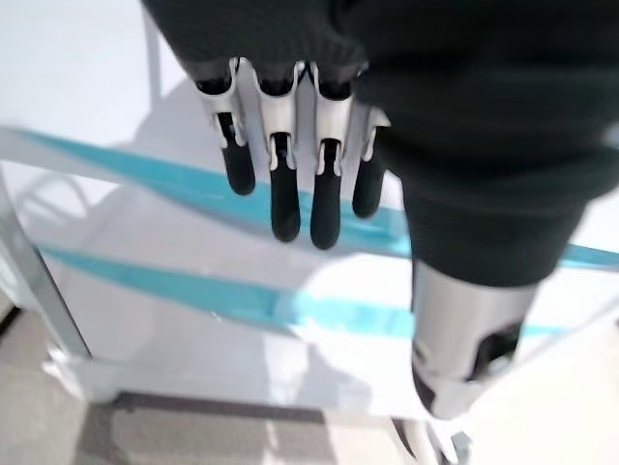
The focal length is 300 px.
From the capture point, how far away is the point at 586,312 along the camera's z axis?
0.23 metres

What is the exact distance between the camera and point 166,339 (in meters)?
0.27

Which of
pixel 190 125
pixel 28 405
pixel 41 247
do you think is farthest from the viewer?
pixel 28 405

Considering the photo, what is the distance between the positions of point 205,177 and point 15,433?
0.52 meters

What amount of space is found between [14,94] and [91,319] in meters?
0.18

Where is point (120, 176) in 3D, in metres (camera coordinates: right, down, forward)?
(-0.100, -0.043, 0.162)

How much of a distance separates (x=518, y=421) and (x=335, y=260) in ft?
2.16

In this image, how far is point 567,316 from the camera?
9.04 inches

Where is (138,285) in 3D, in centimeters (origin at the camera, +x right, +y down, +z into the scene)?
(-12.4, 2.1, 22.2)

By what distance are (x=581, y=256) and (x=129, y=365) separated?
1.282 feet

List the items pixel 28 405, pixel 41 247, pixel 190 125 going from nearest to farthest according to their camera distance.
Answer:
pixel 190 125 < pixel 41 247 < pixel 28 405

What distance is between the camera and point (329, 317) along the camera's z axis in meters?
0.23

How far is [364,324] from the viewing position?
0.24m

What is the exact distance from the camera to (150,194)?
16.8cm

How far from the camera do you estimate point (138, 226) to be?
0.605 feet

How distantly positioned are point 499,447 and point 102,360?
660 millimetres

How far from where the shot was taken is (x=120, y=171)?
160 mm

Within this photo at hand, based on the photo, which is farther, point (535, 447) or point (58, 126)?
point (535, 447)

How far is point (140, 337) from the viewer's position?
271mm

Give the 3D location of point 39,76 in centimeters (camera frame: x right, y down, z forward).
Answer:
(-11.8, -8.0, 13.2)

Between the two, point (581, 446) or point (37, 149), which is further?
point (581, 446)

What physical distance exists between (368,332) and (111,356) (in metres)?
0.25

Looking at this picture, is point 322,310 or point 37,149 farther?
point 322,310
